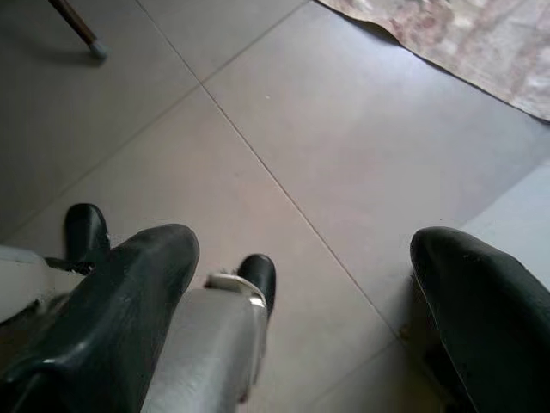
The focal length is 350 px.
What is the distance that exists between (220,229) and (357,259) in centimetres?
24.8

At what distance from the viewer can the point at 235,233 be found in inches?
24.40

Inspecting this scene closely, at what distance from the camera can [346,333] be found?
603 mm

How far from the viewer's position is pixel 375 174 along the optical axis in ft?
2.008

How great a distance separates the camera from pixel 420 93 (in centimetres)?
61.6

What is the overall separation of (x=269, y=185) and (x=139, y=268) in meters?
0.553

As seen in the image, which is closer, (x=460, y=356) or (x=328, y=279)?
(x=460, y=356)

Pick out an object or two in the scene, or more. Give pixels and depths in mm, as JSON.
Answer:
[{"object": "tiled floor", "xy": [284, 111], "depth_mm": 625}]

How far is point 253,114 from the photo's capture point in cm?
62.8

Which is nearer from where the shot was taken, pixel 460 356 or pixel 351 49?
pixel 460 356

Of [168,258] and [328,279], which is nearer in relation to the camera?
[168,258]

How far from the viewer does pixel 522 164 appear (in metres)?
0.602

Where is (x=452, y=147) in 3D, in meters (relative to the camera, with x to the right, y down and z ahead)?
(0.315, -0.092, 0.609)

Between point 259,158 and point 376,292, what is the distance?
314mm

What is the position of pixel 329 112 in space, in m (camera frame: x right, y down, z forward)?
(0.099, -0.157, 0.621)

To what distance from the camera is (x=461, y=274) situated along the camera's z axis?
0.077 metres

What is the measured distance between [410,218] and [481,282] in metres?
0.570

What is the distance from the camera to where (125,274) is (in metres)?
0.066
